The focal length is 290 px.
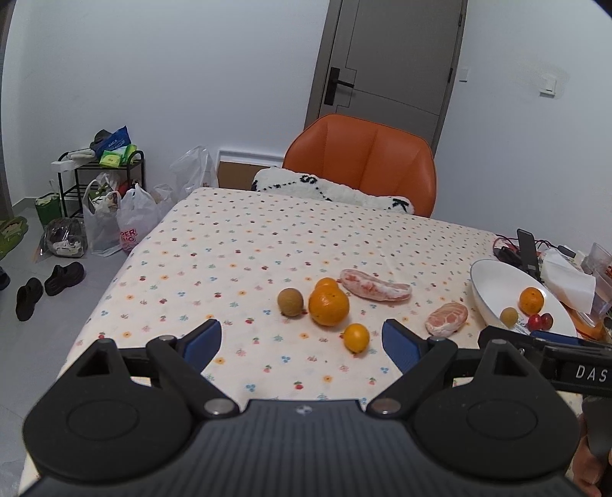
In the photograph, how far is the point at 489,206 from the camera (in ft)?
3.930

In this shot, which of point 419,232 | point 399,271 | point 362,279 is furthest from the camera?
point 419,232

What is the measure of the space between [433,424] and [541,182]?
1.307 meters

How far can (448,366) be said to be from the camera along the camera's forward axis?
0.079 m

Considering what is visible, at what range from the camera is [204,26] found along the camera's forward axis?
118.5 cm

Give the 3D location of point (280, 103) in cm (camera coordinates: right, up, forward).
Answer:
(-13.7, 90.1, 150.9)

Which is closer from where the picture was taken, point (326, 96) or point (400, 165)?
point (400, 165)

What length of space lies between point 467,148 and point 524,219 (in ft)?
2.001

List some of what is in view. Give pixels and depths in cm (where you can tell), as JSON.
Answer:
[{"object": "brown longan", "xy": [290, 302], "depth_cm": 26.8}, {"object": "rack", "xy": [109, 167], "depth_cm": 136.8}, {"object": "white plate", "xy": [482, 283]}, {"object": "orange chair", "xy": [363, 161], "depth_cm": 87.1}]

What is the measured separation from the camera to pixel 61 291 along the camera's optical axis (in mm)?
1076

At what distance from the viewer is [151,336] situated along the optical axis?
0.218 metres

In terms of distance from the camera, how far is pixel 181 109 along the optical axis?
1.459 metres

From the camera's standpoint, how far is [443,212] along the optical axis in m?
1.597

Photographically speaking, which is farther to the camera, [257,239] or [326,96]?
[326,96]

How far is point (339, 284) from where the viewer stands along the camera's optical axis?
33.4 cm

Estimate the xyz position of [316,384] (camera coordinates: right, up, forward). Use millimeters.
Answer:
(10, -105, 214)

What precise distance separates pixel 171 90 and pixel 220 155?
540mm

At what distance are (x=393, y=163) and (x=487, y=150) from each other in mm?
826
